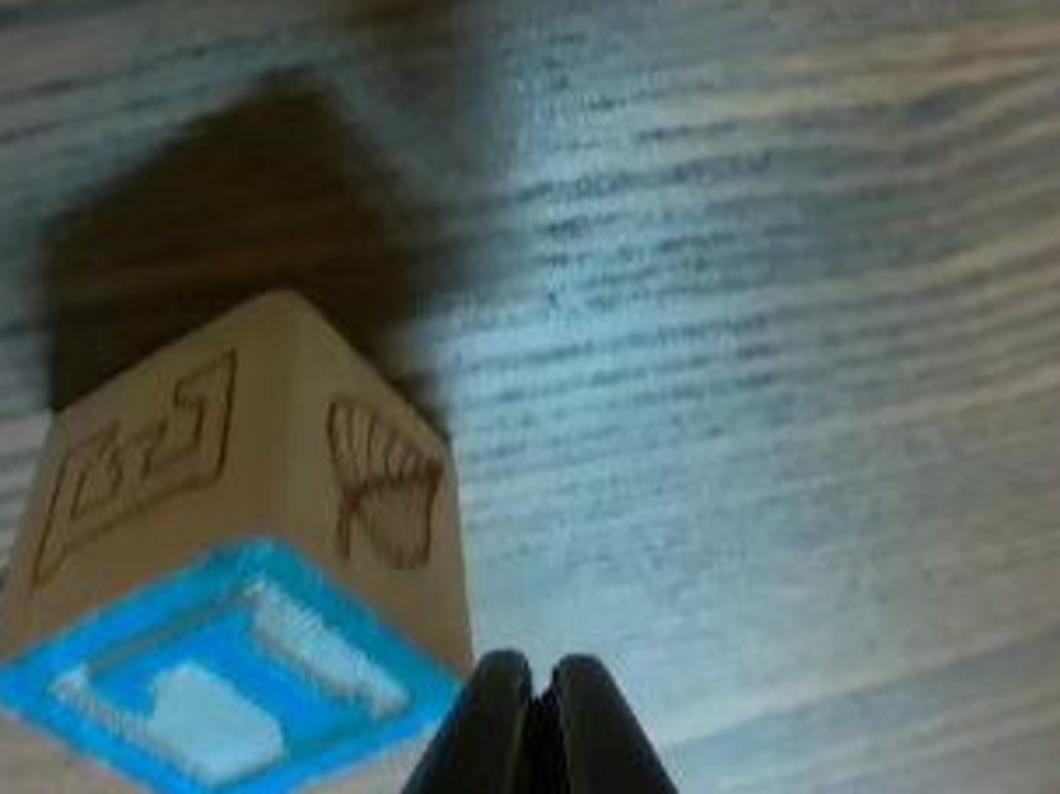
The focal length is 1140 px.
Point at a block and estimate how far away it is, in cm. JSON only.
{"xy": [232, 603], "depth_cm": 8.7}
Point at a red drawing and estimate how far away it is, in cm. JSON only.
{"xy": [386, 473], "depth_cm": 10.5}
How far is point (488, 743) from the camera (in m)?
0.07
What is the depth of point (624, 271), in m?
0.11
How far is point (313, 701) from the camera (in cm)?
9.5
